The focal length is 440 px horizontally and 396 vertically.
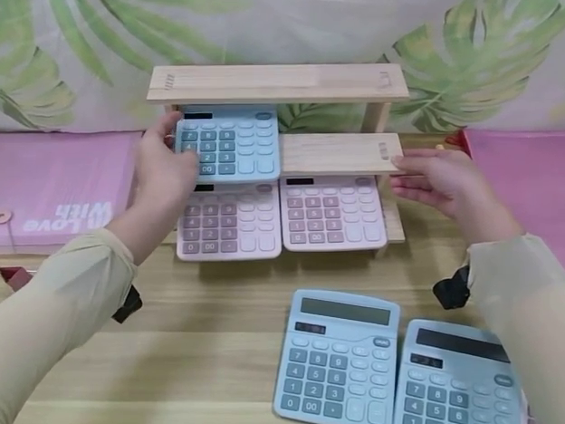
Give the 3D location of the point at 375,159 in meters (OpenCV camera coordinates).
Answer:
(0.110, -0.070, 0.523)

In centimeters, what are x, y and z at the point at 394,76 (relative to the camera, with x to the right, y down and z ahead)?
(13.1, -17.6, 51.7)

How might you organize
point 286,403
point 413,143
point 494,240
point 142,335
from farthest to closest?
point 413,143
point 142,335
point 286,403
point 494,240

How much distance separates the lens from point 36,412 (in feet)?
1.457

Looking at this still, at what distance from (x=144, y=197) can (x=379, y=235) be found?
0.877 feet

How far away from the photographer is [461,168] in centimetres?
44.9

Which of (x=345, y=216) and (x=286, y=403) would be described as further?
(x=345, y=216)

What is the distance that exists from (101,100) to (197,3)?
0.208 m

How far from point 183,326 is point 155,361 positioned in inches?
1.96

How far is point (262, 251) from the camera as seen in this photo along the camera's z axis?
1.626 ft

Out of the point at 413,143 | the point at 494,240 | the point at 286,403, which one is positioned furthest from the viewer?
the point at 413,143

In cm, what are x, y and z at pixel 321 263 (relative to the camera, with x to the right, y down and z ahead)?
(5.0, 7.3, 55.7)

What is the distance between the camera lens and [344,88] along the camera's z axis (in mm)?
513

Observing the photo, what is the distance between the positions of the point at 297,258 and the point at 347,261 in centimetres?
6.3

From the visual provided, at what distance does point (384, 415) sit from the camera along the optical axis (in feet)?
1.431

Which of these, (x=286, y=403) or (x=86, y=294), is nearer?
(x=86, y=294)

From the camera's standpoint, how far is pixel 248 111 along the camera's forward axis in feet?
1.746

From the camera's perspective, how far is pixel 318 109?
2.171ft

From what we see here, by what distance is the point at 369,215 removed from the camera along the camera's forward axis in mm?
519

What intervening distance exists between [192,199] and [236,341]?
0.190 m

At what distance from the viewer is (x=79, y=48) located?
524 mm

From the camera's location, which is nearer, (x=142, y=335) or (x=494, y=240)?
(x=494, y=240)

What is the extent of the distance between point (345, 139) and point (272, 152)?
0.099 meters
